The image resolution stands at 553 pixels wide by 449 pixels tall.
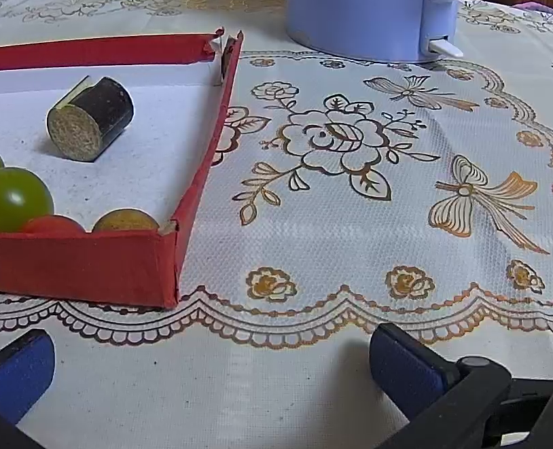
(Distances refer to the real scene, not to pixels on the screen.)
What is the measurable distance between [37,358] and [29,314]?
0.054 metres

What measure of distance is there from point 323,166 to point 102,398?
15.2cm

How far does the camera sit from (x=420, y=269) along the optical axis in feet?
0.626

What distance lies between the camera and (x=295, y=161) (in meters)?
0.248

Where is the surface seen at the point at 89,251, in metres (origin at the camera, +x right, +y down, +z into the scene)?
(-0.058, 0.009, 0.152)

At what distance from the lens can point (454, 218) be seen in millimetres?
217

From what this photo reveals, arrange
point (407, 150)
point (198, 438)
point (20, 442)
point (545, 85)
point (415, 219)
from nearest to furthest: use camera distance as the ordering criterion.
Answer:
point (20, 442) < point (198, 438) < point (415, 219) < point (407, 150) < point (545, 85)

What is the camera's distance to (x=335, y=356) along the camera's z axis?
0.519 ft

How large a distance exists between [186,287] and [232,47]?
157 mm

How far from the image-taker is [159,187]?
22.4 cm

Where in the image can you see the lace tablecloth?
(355, 236)

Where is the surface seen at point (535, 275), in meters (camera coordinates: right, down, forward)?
(0.107, 0.021, 0.188)

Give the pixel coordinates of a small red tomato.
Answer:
(53, 224)

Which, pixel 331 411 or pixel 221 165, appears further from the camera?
pixel 221 165

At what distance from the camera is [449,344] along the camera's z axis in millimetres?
162

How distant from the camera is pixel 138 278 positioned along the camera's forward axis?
0.160 meters

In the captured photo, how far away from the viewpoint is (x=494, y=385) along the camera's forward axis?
0.084 meters

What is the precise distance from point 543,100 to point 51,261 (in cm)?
34.0

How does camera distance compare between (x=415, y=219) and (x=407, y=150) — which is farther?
(x=407, y=150)
